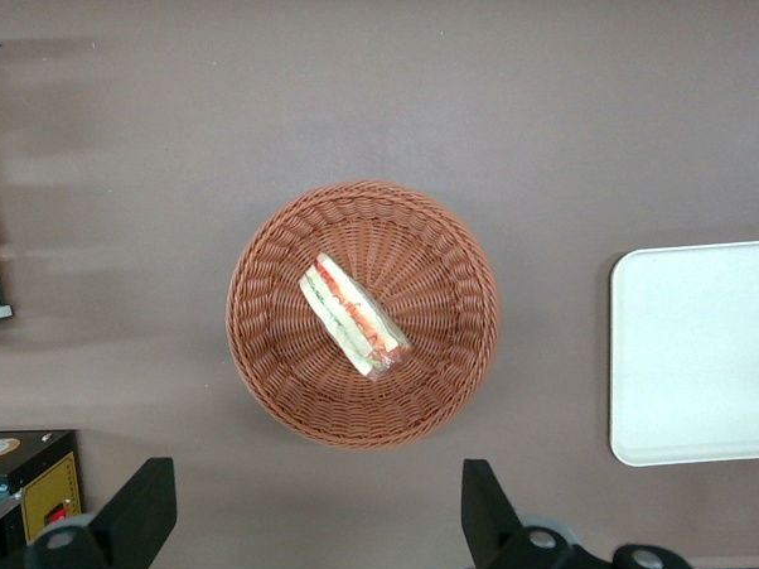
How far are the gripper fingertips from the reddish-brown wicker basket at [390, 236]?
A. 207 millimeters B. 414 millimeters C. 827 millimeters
B. 414 millimeters

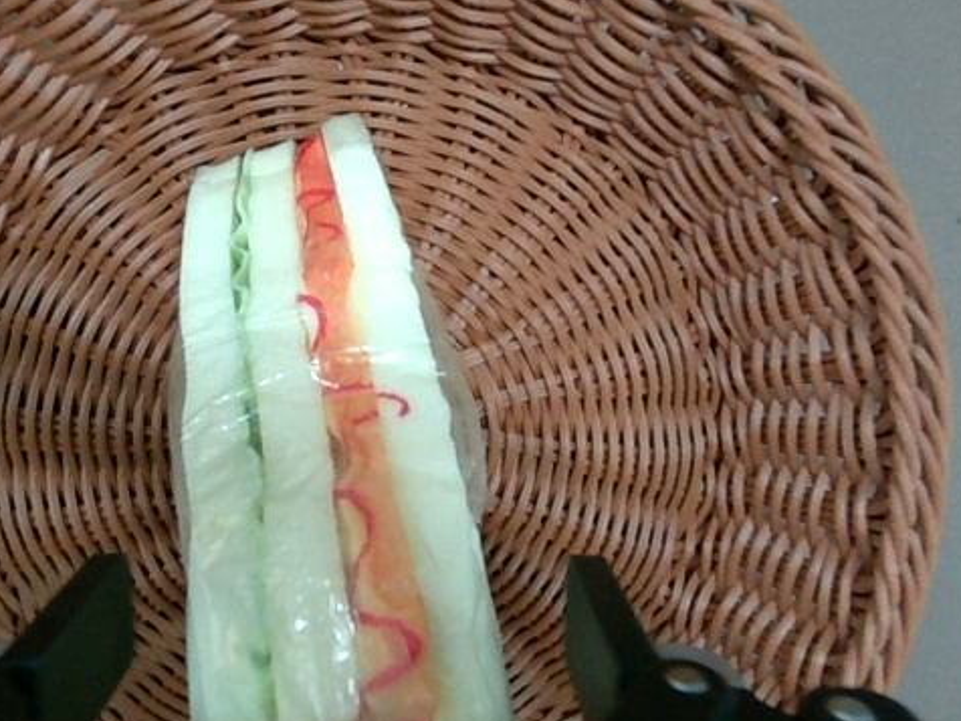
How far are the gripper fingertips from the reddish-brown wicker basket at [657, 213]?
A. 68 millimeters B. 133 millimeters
B. 133 millimeters

